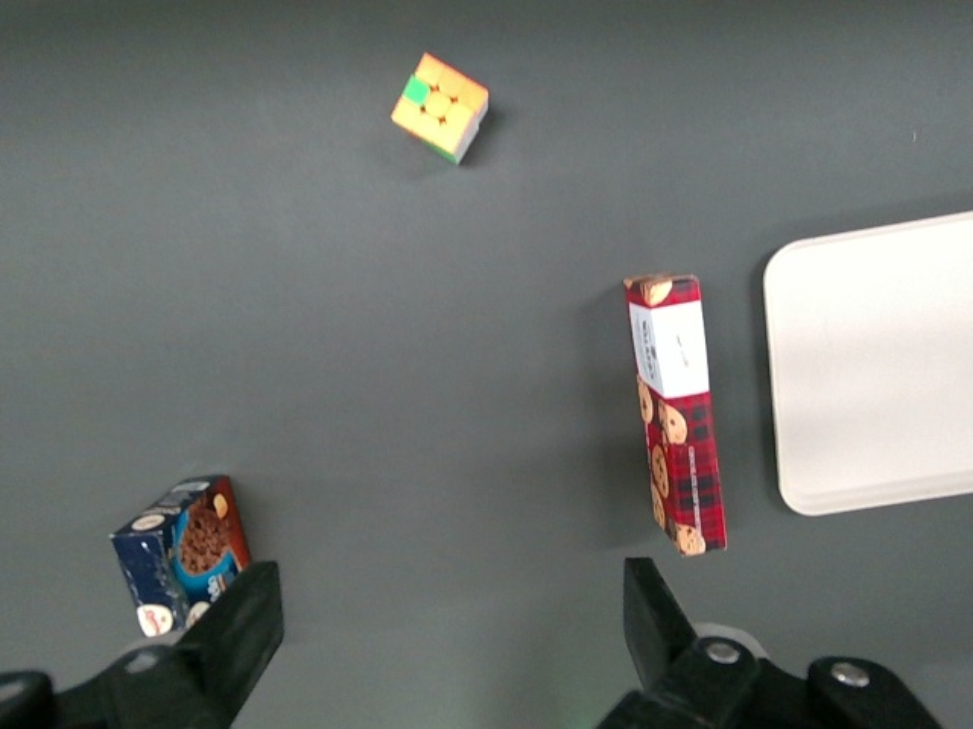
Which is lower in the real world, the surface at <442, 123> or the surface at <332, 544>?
The surface at <332, 544>
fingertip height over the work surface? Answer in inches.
15.8 in
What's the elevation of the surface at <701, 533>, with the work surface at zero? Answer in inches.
3.5 in
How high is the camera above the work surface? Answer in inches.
21.6 in
